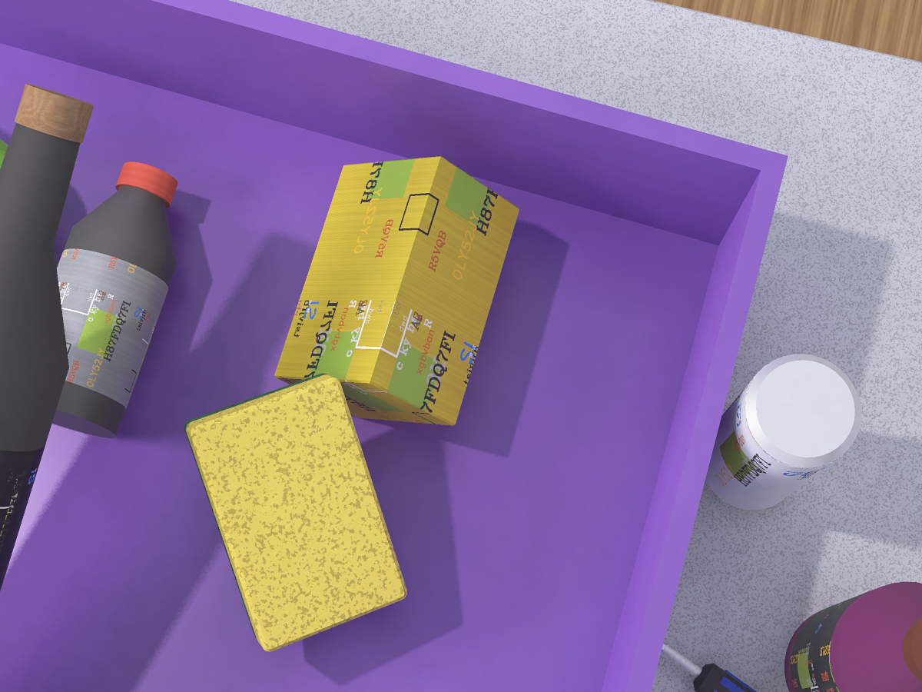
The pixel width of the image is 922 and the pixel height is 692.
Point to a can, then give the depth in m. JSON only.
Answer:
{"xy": [783, 431], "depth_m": 0.732}

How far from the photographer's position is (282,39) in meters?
0.79

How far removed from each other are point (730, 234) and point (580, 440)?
0.439ft

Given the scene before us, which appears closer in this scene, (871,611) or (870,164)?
(871,611)

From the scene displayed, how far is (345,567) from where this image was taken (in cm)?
77.8

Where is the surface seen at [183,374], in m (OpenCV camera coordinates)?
(-0.148, 0.015, 0.868)

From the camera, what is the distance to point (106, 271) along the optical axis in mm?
822

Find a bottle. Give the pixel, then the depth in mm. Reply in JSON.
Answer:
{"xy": [114, 297], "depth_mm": 821}

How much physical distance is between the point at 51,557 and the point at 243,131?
0.833 feet

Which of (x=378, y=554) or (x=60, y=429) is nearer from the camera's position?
(x=378, y=554)

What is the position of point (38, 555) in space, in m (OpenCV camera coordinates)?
(-0.219, 0.109, 0.843)

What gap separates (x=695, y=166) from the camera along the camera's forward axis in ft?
2.61

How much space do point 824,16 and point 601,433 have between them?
0.97 meters

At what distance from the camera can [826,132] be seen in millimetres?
913

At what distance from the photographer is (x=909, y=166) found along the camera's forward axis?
909mm

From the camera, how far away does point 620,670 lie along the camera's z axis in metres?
0.76

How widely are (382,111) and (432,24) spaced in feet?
0.34

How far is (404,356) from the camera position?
0.79m
